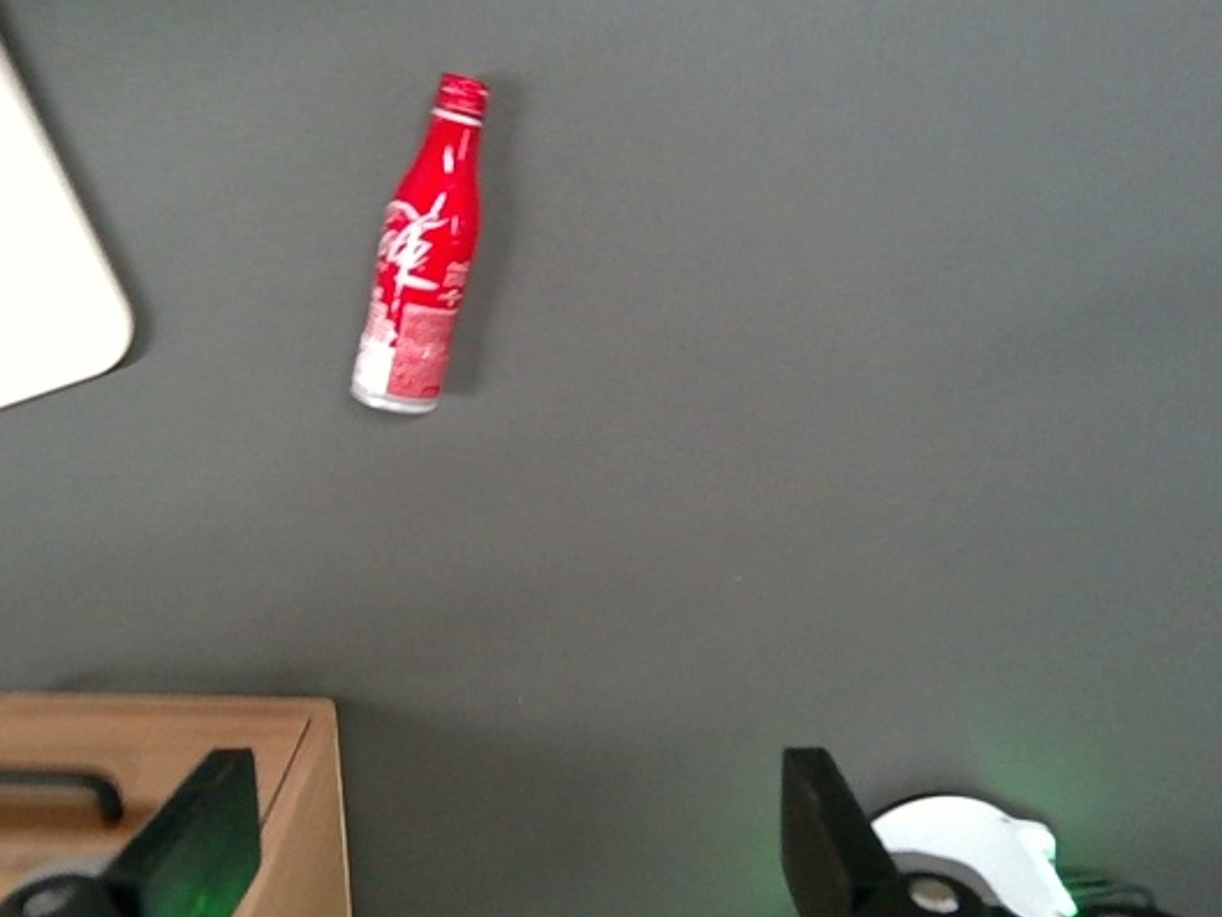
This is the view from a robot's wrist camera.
What's the physical length of the coke bottle?
Options: 9.2 cm | 18.2 cm | 4.7 cm | 2.4 cm
=> 18.2 cm
The coke bottle — how wide is it in reality?
Options: 2.9 cm | 4.9 cm | 1.7 cm
=> 4.9 cm
